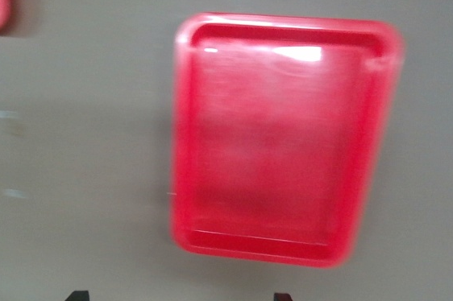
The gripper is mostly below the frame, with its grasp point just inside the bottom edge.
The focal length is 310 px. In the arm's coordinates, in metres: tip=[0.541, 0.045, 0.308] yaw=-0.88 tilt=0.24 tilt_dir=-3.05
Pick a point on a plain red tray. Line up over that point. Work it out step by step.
Plain red tray: at (284, 96)
Spot straight below the gripper: (224, 161)
Offset right in the picture ≈ 0.082 m
Offset up in the picture ≈ 0.091 m
Picture right, in the arm's axes = (cos(yaw), sin(yaw)) = (cos(-0.88), sin(-0.88)) = (0.637, -0.771)
Picture up, in the arm's axes = (-sin(yaw), cos(yaw)) = (0.771, 0.637)
Move = offset right × picture right + offset up × picture up = 0.082 × (0.637, -0.771) + 0.091 × (0.771, 0.637) = (0.122, -0.005) m
Target = tip + move = (0.541, 0.045) + (0.122, -0.005) = (0.663, 0.040) m
Length of the move = √(0.122² + (-0.005)²) = 0.122 m
Lined up before moving (within 0.02 m)? 0.122 ≥ 0.02, so no
